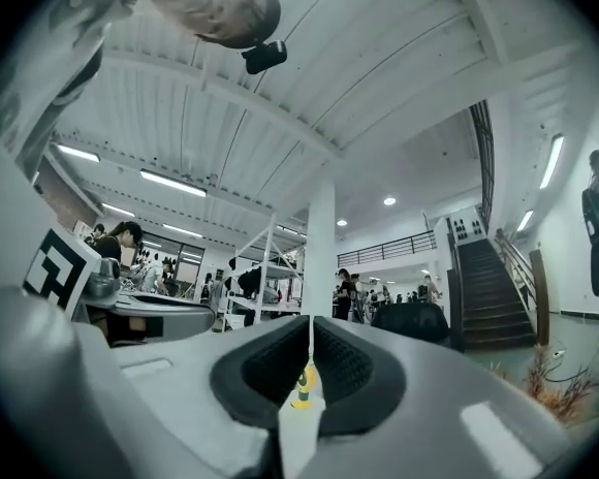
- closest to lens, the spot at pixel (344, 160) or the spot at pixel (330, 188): the spot at pixel (344, 160)
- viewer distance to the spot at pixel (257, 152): 1.98 m
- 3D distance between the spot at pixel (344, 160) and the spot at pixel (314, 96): 0.81 m
